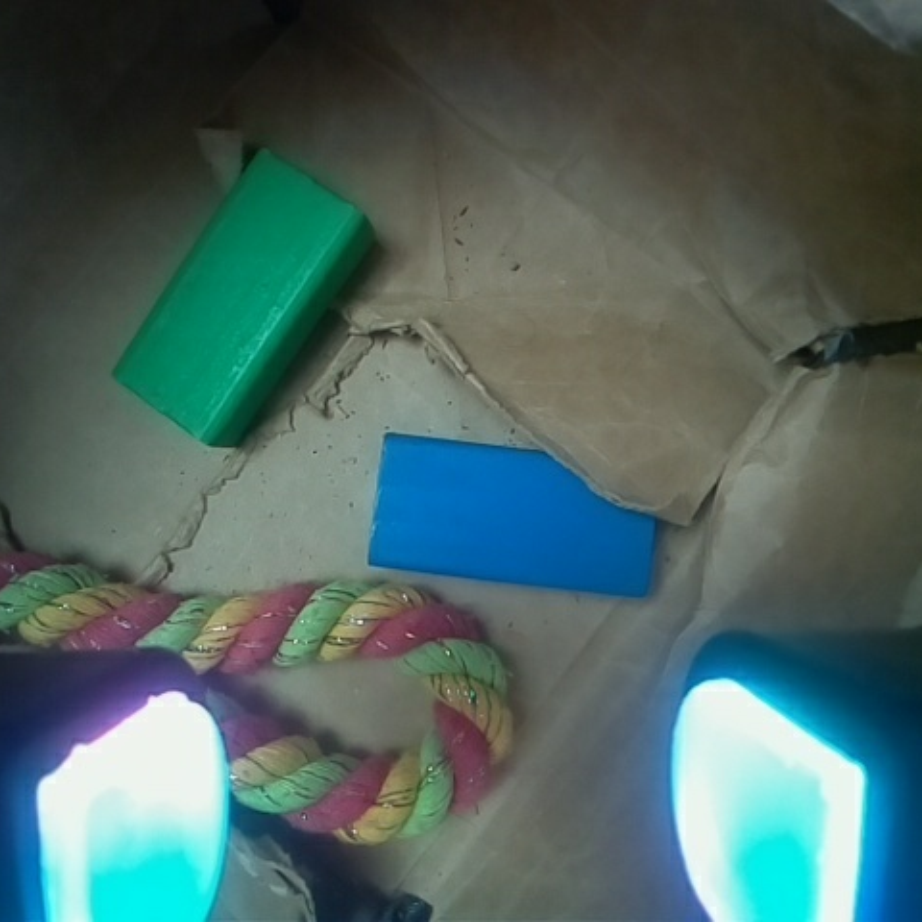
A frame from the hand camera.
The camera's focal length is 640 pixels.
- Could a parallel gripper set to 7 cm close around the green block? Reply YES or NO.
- YES.
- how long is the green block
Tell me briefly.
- Probably 5.9 cm.
